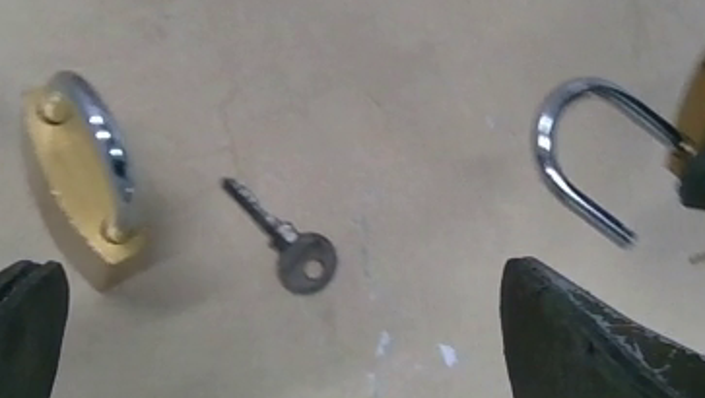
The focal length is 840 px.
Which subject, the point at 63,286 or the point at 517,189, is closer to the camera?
the point at 63,286

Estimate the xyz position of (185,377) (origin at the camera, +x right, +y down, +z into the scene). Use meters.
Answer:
(-0.046, 0.049, 0.232)

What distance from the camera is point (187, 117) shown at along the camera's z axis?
0.252 m

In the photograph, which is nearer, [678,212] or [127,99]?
[127,99]

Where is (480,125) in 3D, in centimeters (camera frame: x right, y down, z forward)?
(4.4, -2.6, 28.9)

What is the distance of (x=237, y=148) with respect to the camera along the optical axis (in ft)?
0.836

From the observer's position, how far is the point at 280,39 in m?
0.270

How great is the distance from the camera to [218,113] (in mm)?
255

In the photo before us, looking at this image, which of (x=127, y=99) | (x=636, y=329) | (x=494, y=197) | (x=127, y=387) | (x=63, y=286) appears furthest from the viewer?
(x=494, y=197)

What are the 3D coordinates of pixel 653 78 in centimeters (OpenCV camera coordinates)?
(11.5, -4.7, 32.2)

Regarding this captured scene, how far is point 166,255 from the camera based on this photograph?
0.782 feet

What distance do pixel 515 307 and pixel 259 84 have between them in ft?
0.474

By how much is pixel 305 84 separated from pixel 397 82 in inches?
1.29

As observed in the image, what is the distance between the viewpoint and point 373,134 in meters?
0.273

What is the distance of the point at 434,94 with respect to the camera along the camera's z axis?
285 millimetres

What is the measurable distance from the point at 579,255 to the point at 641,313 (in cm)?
2.9

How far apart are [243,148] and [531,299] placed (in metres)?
0.143

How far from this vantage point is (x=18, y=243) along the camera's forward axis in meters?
0.225

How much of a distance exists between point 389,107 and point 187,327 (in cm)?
9.8

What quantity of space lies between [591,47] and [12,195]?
0.212 metres

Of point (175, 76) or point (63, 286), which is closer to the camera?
point (63, 286)

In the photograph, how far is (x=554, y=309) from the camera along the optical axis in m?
0.119

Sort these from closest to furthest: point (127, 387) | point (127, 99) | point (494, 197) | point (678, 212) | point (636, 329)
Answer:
point (636, 329), point (127, 387), point (127, 99), point (494, 197), point (678, 212)
